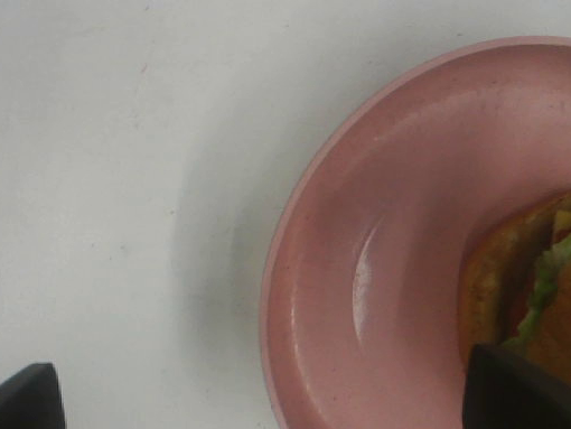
Q1. Left/right offset of the pink plate seen at <365, 337> with respect to the end effector? Answer in centimeters. Return JSON. Use signs: + is right.
A1. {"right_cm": 5.1}

Q2. How far ahead along the tool axis is the pink plate seen at <365, 337> from the TCP? Answer in centimeters. Return JSON.
A2. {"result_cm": 11.0}

